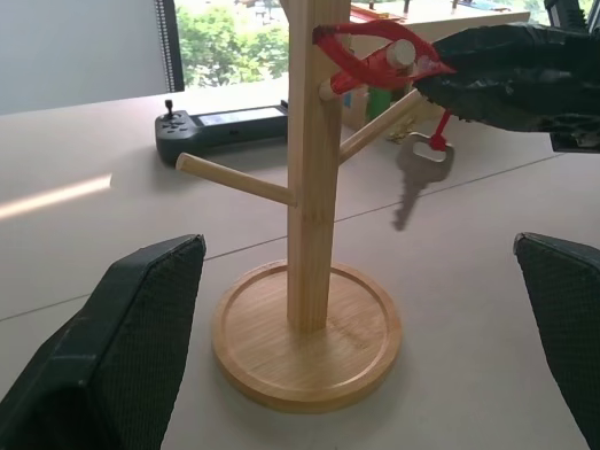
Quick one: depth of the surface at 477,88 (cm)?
16.5
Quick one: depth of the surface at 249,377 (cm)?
26.2
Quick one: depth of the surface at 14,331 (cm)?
29.7
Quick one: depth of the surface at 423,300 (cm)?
34.0
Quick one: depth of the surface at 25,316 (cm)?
30.8
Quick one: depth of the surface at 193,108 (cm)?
60.9
